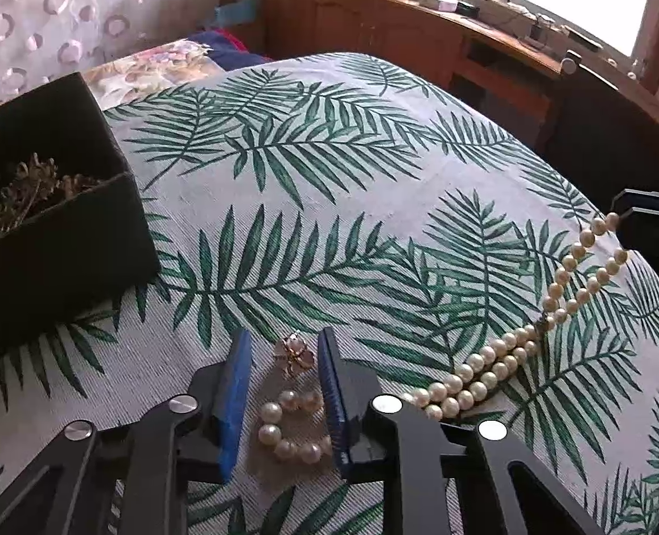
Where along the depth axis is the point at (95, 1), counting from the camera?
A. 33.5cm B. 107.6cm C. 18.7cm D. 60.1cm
B
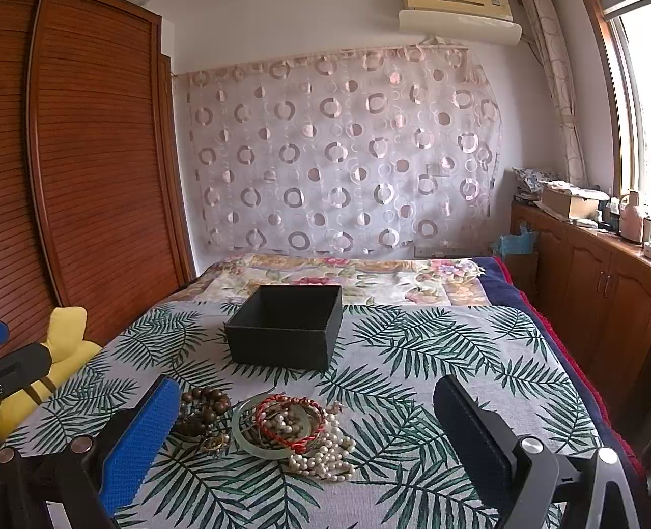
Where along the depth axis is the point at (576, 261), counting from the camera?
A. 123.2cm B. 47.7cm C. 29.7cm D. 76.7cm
A
